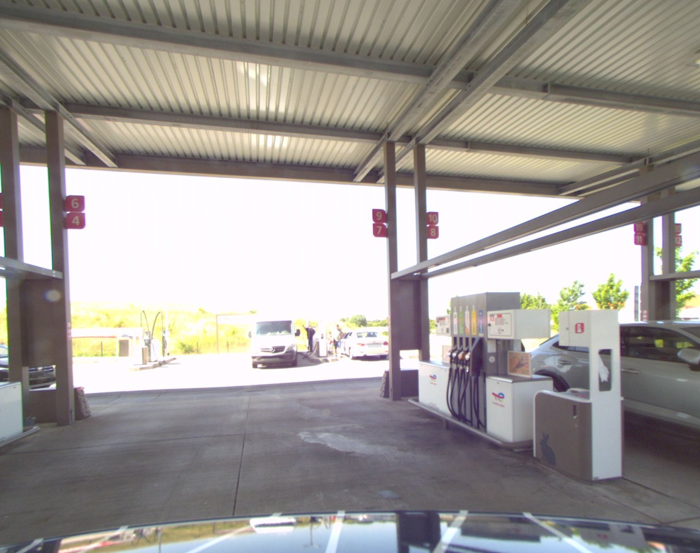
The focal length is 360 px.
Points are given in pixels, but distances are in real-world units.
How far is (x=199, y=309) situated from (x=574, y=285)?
5131 cm

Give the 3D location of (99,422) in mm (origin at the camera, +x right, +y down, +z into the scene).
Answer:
(-5021, 2899, 6767)

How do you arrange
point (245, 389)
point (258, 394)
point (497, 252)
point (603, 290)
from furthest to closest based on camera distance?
point (603, 290)
point (245, 389)
point (258, 394)
point (497, 252)

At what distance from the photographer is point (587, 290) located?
34.9 metres

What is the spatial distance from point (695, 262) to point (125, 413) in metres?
28.4

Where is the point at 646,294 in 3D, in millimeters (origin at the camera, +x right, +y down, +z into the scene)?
(7554, 502, 9436)

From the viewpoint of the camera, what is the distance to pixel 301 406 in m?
7.78

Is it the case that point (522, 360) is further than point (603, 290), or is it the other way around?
point (603, 290)

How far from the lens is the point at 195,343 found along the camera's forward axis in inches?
1573

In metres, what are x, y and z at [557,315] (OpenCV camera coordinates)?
(19.84, 3.85, 35.05)

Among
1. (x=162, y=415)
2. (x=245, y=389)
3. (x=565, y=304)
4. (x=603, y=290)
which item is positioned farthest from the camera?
(x=565, y=304)

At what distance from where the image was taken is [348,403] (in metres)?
7.98

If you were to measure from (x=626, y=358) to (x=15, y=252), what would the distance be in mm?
8931

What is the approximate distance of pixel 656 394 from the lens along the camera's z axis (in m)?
3.94

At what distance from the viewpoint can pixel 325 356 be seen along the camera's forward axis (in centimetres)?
1726

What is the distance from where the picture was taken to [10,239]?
20.5ft

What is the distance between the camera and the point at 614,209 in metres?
2.93

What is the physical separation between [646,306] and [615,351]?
7976mm

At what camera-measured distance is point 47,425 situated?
20.3 feet

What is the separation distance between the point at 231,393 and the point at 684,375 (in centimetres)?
931

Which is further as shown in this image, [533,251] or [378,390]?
[378,390]

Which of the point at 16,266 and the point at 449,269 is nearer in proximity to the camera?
the point at 449,269

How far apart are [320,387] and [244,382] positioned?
3.15 m
